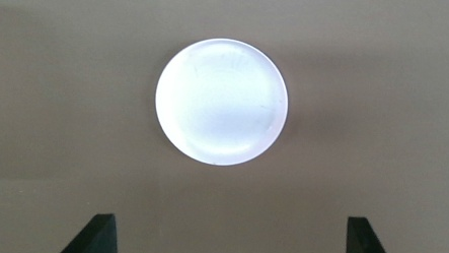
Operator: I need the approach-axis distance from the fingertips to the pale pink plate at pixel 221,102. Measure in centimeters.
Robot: Approximately 40.6 centimeters
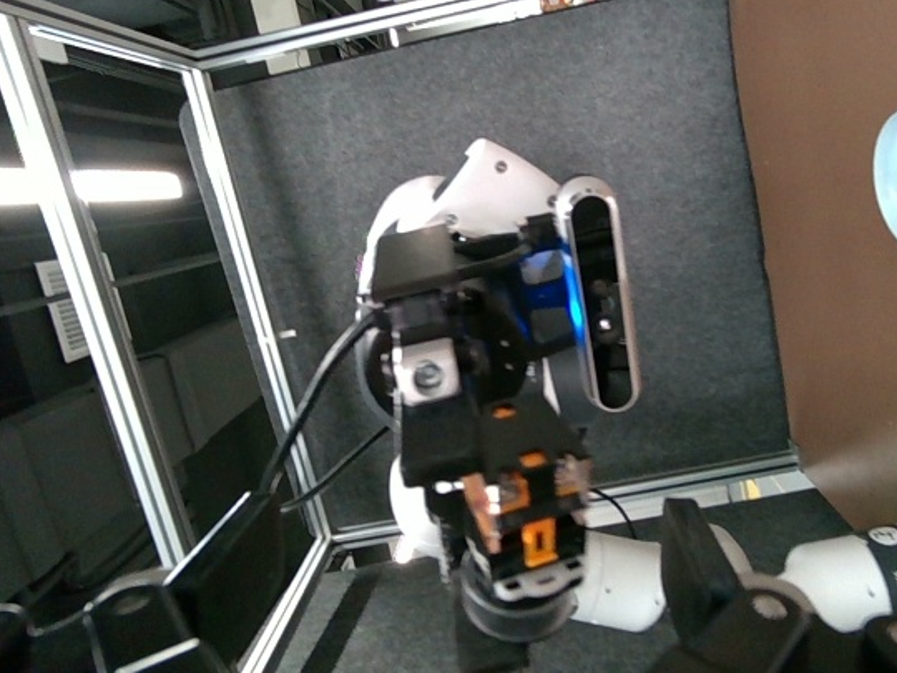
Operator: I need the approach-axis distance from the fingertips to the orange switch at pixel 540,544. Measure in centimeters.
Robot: Approximately 1.2 centimeters
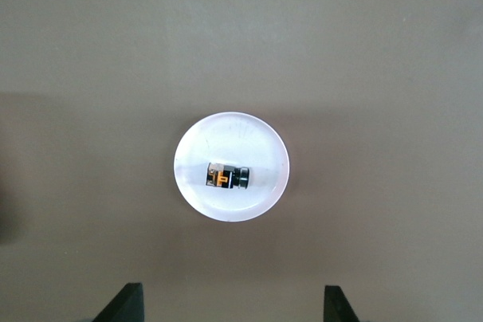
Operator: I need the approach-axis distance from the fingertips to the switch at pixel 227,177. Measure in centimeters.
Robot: Approximately 32.3 centimeters
